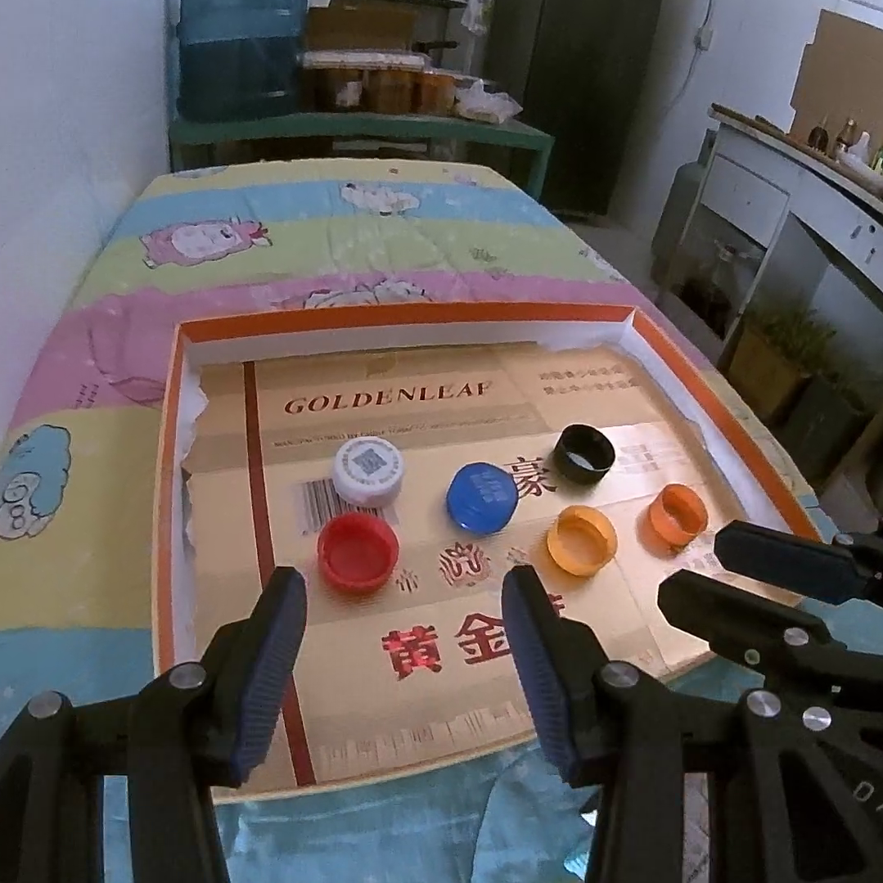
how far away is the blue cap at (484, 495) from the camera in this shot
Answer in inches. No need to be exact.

8in

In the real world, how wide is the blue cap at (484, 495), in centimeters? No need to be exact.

3cm

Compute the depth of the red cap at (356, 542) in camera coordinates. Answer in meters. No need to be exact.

0.19m

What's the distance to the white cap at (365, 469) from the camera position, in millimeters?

208mm

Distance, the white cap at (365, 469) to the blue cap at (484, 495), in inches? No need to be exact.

2in

